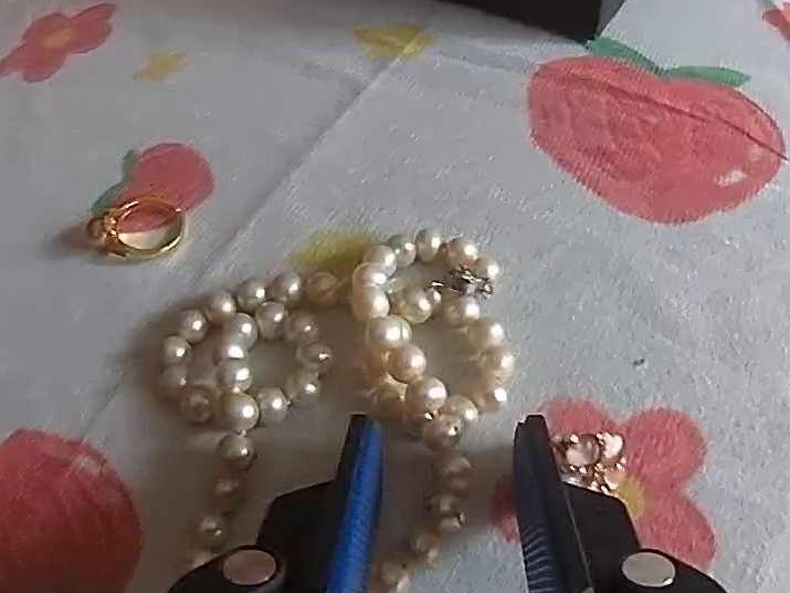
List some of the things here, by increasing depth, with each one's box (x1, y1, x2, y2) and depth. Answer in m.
1. rose gold jewelry: [552, 431, 626, 496]; 0.120 m
2. gold ring: [86, 196, 186, 259]; 0.161 m

